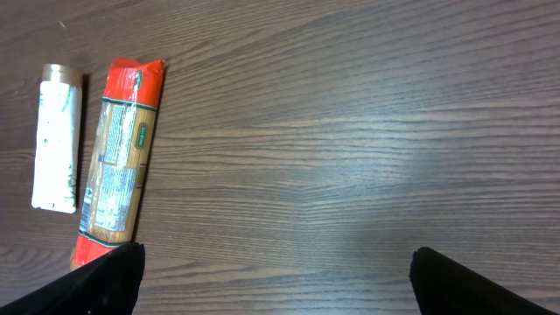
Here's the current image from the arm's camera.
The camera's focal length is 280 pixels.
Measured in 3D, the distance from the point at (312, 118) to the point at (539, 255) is two hundred thirty-nine millimetres.
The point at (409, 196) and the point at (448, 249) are fifty-nine millimetres apart.
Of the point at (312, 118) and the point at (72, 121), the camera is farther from the point at (72, 121).
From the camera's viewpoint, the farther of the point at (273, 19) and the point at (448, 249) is the point at (273, 19).
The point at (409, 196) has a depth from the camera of two hundred eighty-one millimetres.
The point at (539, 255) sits two hundred forty-four millimetres from the camera.
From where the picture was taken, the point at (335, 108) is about three hundred twelve millimetres away.
